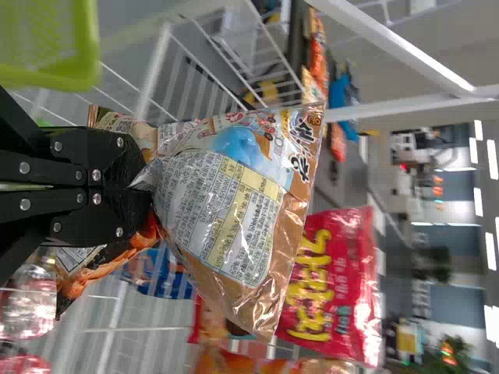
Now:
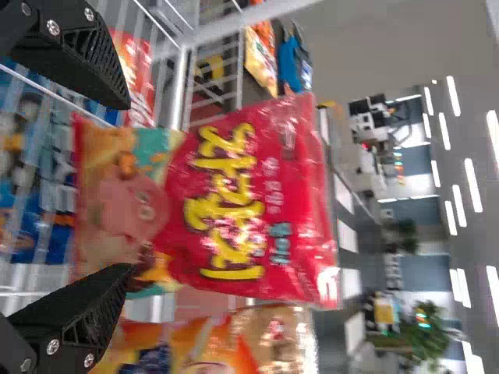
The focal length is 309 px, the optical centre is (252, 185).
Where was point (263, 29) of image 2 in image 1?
[319, 73]
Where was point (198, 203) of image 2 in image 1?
[291, 287]
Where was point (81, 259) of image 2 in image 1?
[207, 310]
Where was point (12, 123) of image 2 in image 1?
hidden
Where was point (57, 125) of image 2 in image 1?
hidden
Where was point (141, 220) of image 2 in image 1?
hidden
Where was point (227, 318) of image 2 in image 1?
[299, 363]
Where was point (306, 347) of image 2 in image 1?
out of view
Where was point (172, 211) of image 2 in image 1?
hidden
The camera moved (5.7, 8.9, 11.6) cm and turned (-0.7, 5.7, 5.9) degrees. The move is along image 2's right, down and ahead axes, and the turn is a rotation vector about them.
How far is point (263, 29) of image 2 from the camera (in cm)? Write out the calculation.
Match in image 1: (319, 73)
Lens distortion: small
Without the rotation = (319, 73) rotated by (0.7, -5.7, -5.9) degrees = (276, 66)
Shift in y = 66 − 29 = 37 px
Pixels from centre = 66 − 185 = -119 px
Depth = (focal length × move down − pixels from centre × move ahead) / shift = (309 × 8.9 − (-119) × 11.6) / 37 = (2750.1 − (-1380.4)) / 37 = 4130.5 / 37 = 111.6 cm
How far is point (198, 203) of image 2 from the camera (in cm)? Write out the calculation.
Match in image 1: (291, 287)
Lens distortion: small
Without the rotation = (291, 287) rotated by (0.7, -5.7, -5.9) degrees = (270, 279)
Shift in y = 279 − 203 = 76 px
Pixels from centre = 279 − 185 = 94 px
Depth = (focal length × move down − pixels from centre × move ahead) / shift = (309 × 8.9 − 94 × 11.6) / 76 = (2750.1 − 1090.4) / 76 = 1659.7 / 76 = 21.8 cm
